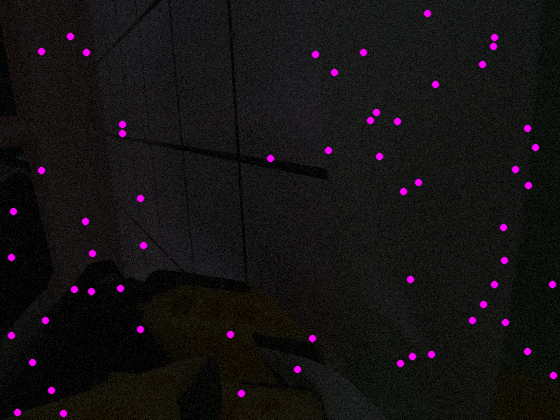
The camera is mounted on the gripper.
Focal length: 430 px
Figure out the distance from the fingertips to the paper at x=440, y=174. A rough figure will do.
approximately 2 inches
